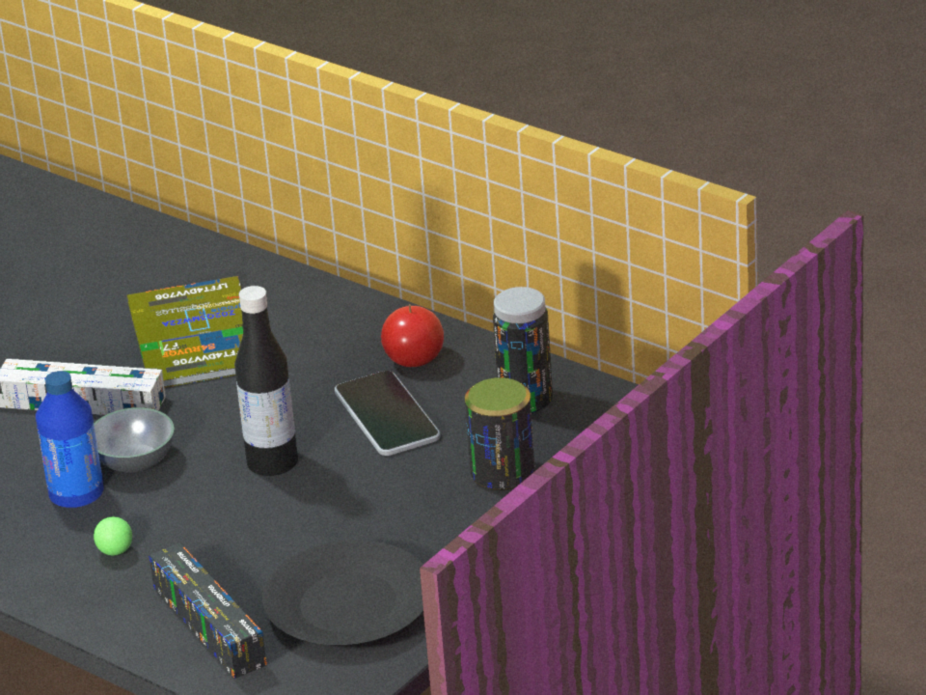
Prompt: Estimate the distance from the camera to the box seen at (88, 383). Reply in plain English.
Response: Depth: 3.80 m.

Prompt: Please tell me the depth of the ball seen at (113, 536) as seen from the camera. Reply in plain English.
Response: 3.56 m.

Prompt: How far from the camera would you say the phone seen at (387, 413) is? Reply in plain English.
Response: That's 3.77 m.

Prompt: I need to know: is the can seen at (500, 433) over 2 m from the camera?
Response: yes

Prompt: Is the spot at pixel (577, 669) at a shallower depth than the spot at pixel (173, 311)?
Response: yes

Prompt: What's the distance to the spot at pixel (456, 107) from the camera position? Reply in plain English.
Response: Close to 3.86 m.

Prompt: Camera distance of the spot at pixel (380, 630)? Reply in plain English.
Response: The depth is 3.42 m.

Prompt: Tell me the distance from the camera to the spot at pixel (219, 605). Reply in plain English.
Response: Around 3.42 m.

